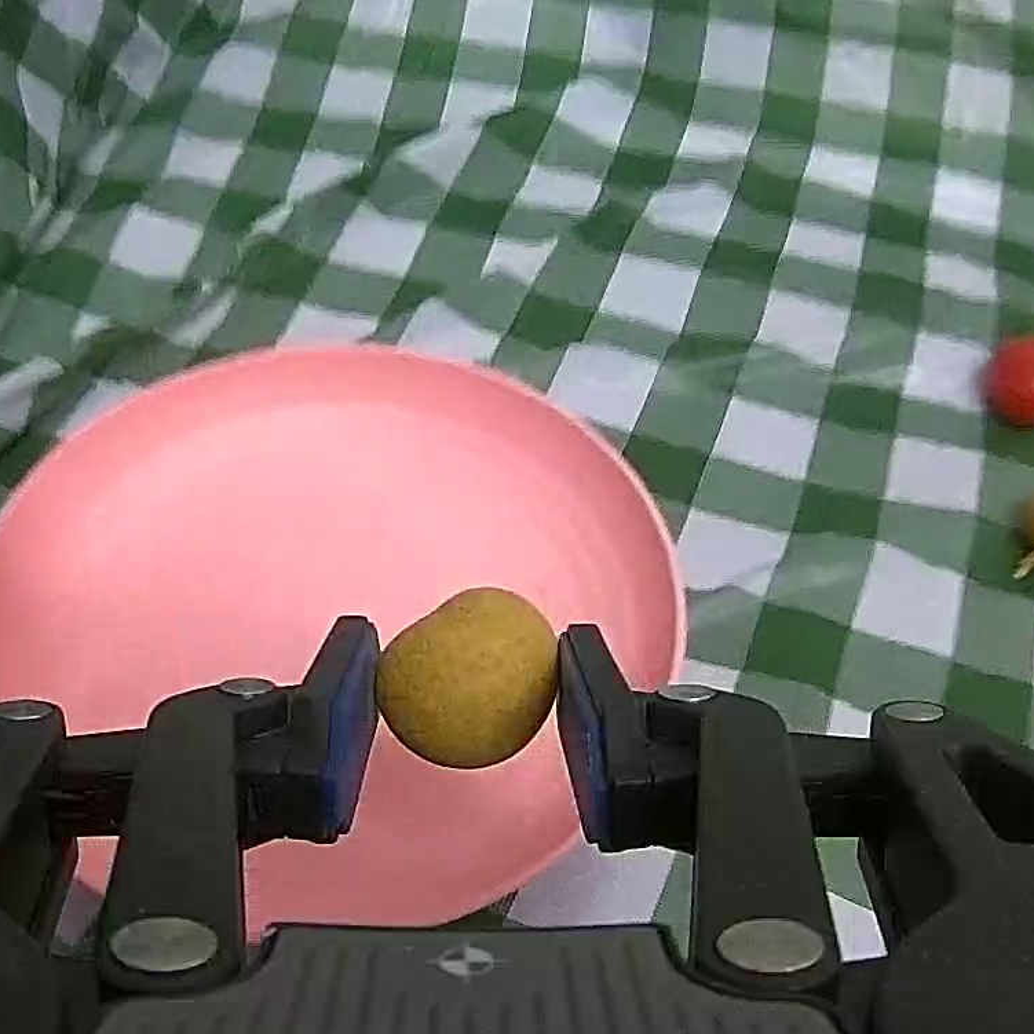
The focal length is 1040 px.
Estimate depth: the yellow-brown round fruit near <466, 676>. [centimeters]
Maybe 13.4 centimeters.
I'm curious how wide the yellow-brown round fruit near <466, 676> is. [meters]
About 0.027 meters across.
